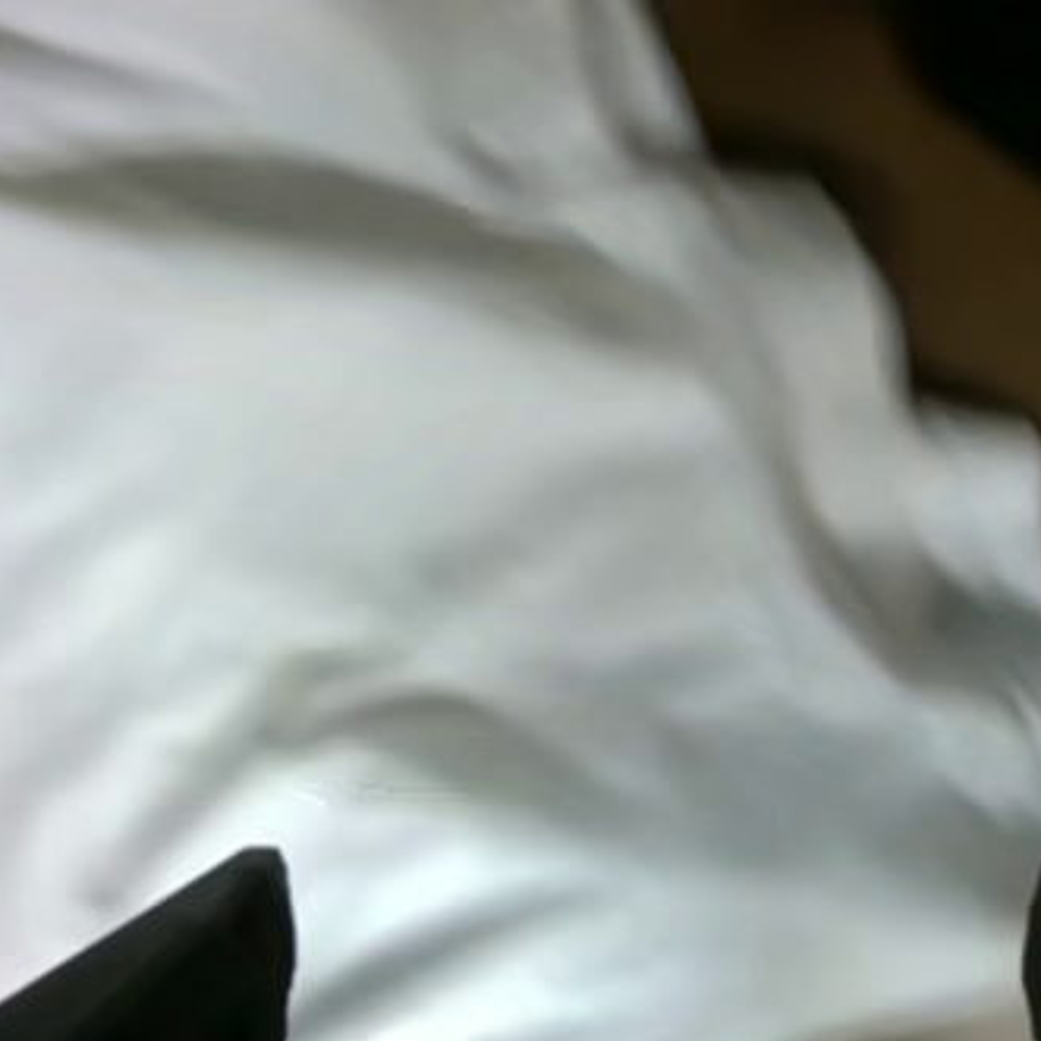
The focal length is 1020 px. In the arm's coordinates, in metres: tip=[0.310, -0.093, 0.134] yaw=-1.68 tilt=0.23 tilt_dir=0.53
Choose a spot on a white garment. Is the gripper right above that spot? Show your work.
White garment: at (316, 489)
Going straight down, the gripper lands at: (753, 562)
Offset right in the picture ≈ -0.106 m
Offset up in the picture ≈ 0.015 m
Picture right, in the arm's axes = (cos(yaw), sin(yaw)) = (cos(-1.68), sin(-1.68)) = (-0.109, -0.994)
Picture up, in the arm's axes = (-sin(yaw), cos(yaw)) = (0.994, -0.109)
Move = offset right * picture right + offset up * picture up = -0.106 * (-0.109, -0.994) + 0.015 * (0.994, -0.109) = (0.026, 0.104) m
New position = tip + move = (0.310, -0.093) + (0.026, 0.104) = (0.336, 0.011) m
Distance to move = sqrt(0.026^2 + 0.104^2) = 0.107 m
Lined up (within 0.02 m)? 0.107 >= 0.02, so no
